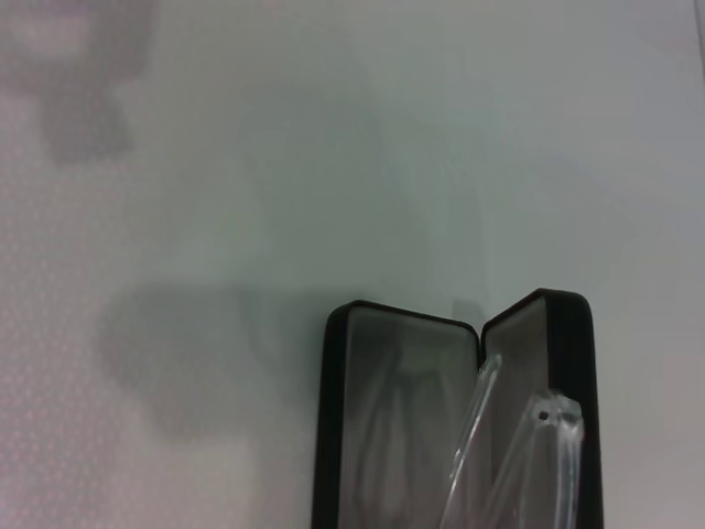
Input: What is the distance between the camera and the surface at [442, 118] in inches?
Output: 11.9
Input: distance from camera to the surface at [262, 22] in inches?
Output: 10.3
Input: Who is nearer to the camera, the surface at [621, 343] or the surface at [388, 168]?
Output: surface at [388, 168]
Input: please estimate depth for the surface at [402, 28]
Report lengths in inches.
Output: 11.8
Input: What's the distance from my viewpoint to the surface at [433, 28] in inches?
Output: 12.3
Input: Estimate the distance from the camera to the surface at [89, 56]. Report lengths in inches.
Output: 8.5
